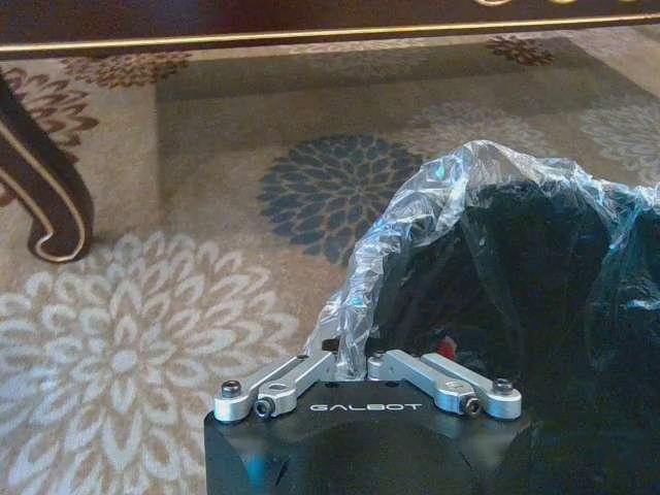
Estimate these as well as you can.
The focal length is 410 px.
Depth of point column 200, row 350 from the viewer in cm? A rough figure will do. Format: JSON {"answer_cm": 55}
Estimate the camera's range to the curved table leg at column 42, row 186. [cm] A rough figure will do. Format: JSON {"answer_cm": 52}
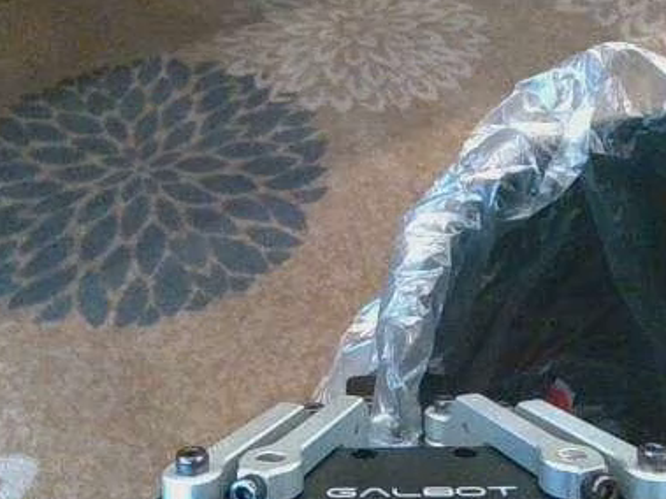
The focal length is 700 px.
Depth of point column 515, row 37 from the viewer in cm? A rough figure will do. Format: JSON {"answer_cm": 86}
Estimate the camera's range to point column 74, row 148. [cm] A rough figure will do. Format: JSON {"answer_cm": 73}
